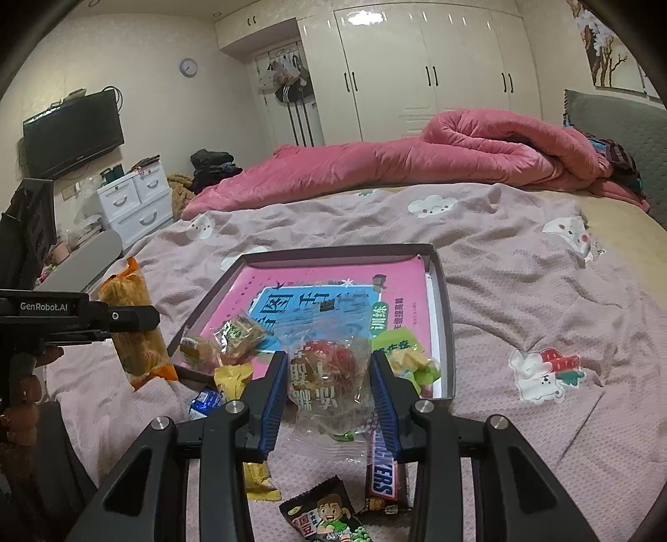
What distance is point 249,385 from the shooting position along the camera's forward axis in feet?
0.298

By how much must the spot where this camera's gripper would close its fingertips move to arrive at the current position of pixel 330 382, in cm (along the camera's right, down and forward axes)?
(-0.1, 0.1, -3.0)

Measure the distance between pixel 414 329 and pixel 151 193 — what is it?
1727mm

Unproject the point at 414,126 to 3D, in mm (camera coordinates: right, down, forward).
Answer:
(821, -1617, 2041)

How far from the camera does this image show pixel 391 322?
0.267 m

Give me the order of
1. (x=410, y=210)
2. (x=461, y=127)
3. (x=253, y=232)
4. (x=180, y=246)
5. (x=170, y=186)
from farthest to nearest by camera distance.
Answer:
(x=170, y=186), (x=461, y=127), (x=180, y=246), (x=253, y=232), (x=410, y=210)

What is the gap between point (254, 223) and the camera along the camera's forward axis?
531 millimetres

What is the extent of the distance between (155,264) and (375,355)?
0.595 m

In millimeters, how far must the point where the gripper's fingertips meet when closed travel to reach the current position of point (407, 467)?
108

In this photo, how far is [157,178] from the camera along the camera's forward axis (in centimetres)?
128.0

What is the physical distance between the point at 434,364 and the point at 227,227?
0.540 meters

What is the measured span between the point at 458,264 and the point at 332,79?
8.562 feet

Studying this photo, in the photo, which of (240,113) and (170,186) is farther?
(240,113)

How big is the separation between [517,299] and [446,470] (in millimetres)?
267

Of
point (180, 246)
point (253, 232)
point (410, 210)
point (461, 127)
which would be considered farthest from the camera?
point (461, 127)

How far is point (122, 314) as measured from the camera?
0.436 ft

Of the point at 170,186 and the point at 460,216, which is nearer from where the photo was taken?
the point at 460,216

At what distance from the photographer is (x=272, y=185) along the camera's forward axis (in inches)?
28.27

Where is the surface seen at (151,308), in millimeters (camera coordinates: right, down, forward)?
(-135, 13, 158)

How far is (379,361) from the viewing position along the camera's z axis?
106mm

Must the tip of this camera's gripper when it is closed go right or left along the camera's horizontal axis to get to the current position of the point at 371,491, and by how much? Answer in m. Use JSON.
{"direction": "right", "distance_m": 0.026}

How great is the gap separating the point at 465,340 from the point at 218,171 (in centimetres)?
227.0

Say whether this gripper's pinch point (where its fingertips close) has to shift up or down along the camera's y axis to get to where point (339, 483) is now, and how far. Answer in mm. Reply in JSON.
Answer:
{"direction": "down", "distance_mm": 95}

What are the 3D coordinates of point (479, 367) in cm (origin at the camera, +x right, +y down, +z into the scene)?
(13.6, 6.9, 19.8)

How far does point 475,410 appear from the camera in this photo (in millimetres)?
161

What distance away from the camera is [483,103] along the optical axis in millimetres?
1639

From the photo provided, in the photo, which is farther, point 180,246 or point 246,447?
point 180,246
